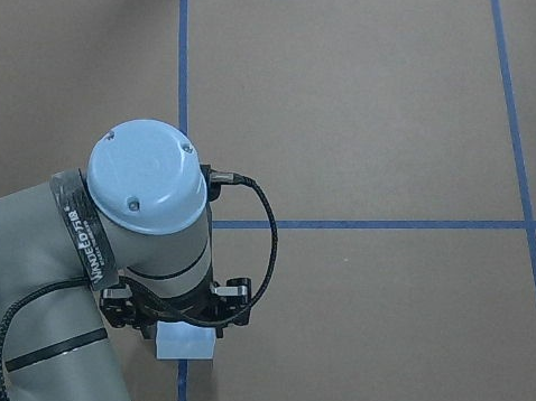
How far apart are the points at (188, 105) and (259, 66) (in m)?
0.10
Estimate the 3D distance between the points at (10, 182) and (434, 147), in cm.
50.5
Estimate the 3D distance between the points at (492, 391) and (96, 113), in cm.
55.5
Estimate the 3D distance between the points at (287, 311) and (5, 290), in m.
0.41
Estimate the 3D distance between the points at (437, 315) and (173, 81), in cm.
42.9
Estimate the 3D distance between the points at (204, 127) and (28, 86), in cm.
22.4
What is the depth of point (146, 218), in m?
0.52
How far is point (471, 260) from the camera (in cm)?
88.9
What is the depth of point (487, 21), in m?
1.01
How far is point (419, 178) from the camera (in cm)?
92.8
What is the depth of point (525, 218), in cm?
90.4
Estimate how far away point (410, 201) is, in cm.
91.1
